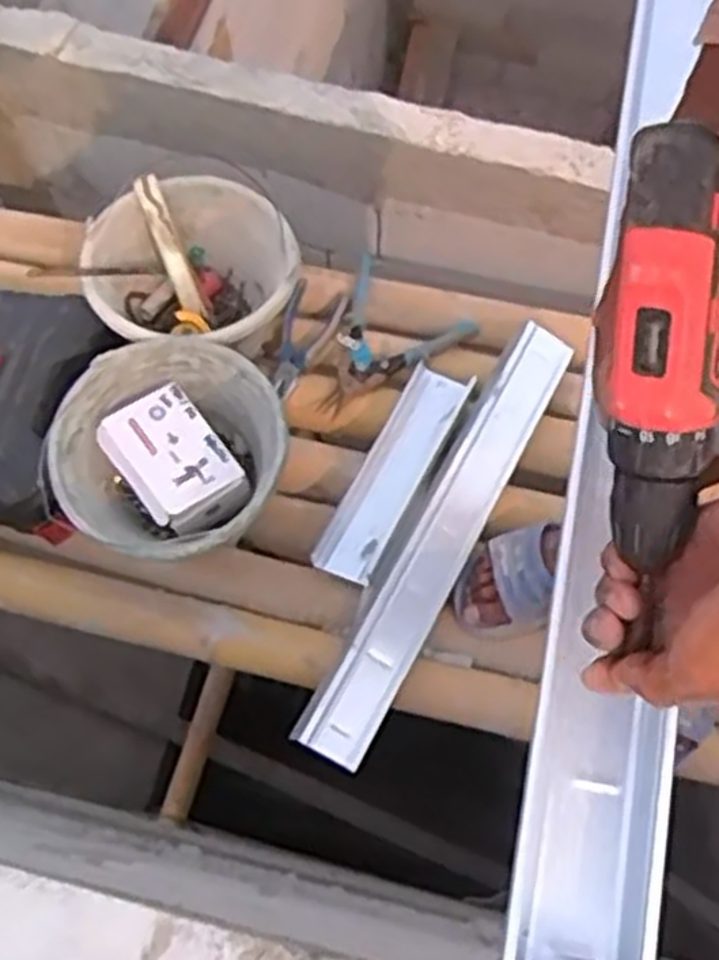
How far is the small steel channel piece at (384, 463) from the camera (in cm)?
123.1
